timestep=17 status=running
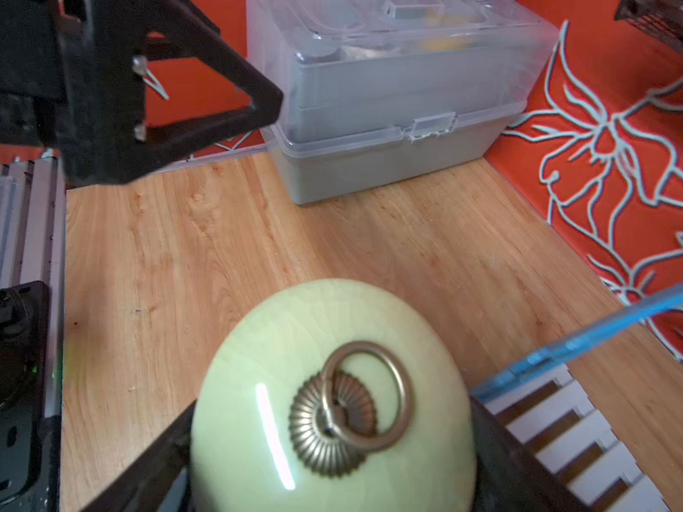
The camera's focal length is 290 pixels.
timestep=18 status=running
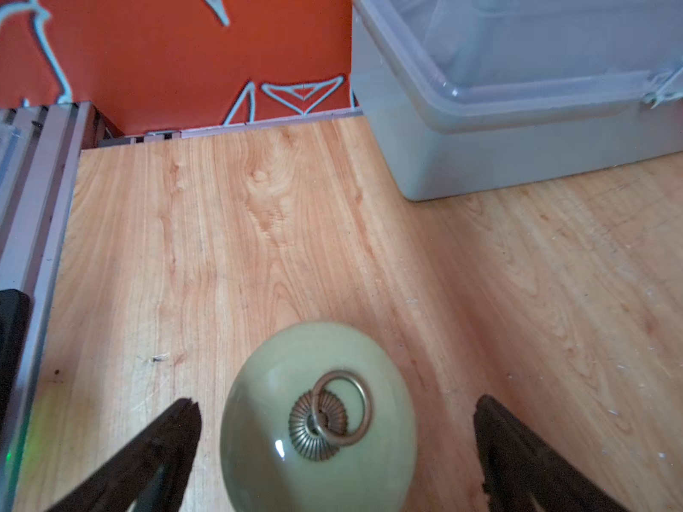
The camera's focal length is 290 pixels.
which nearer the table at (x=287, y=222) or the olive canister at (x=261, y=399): The olive canister.
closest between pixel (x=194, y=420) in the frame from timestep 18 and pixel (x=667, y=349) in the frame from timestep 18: Pixel (x=194, y=420) in the frame from timestep 18.
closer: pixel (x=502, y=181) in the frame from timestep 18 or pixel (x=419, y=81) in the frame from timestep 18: Pixel (x=419, y=81) in the frame from timestep 18.
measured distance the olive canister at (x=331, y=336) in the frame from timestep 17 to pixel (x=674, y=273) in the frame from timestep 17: 59.9 centimeters.
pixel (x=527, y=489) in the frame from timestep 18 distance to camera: 7.4 centimeters.
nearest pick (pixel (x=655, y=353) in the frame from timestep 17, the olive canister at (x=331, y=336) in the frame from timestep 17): The olive canister at (x=331, y=336) in the frame from timestep 17.
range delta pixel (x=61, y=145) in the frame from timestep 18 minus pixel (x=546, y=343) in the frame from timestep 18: 5.0 centimeters.
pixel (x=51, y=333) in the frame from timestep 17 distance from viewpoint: 30.8 centimeters.
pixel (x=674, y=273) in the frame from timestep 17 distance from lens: 42.8 centimeters.
